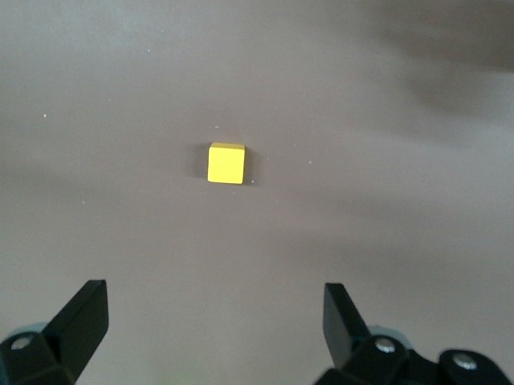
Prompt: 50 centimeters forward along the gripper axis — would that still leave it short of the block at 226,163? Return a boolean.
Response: false

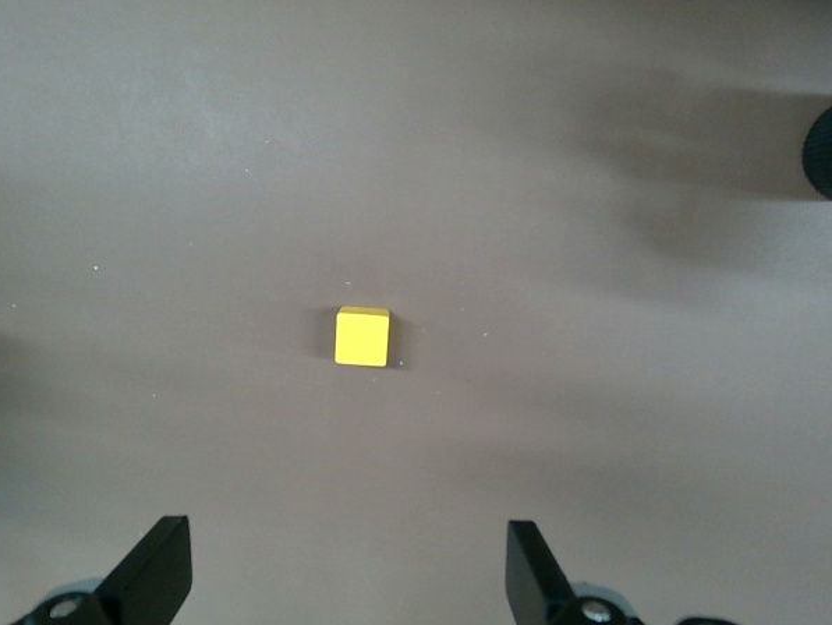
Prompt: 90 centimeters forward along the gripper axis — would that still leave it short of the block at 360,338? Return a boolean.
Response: false

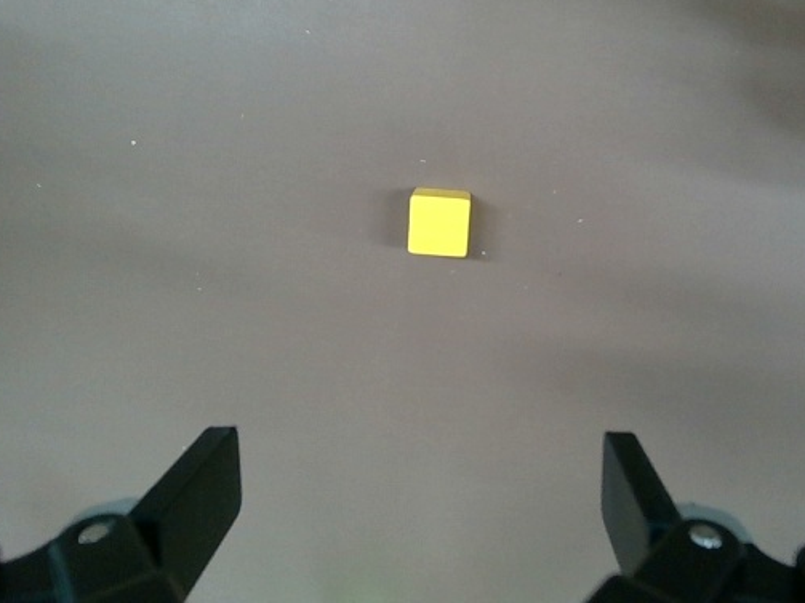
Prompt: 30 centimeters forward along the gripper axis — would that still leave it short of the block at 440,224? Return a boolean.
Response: true

